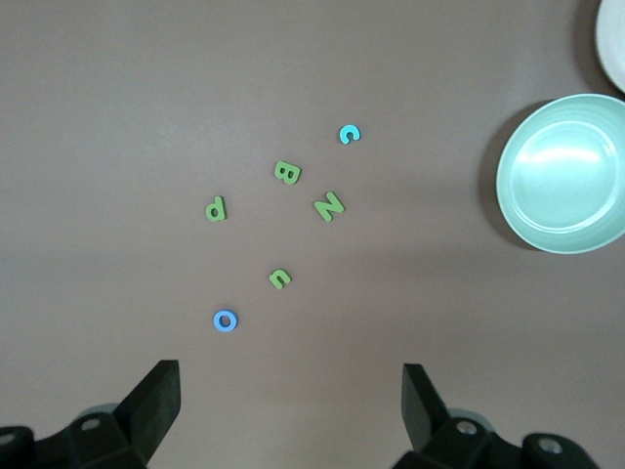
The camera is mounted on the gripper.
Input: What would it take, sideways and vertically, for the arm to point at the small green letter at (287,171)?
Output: 2.7 cm left, then 12.1 cm up
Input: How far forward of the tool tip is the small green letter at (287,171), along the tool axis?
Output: 34.5 cm
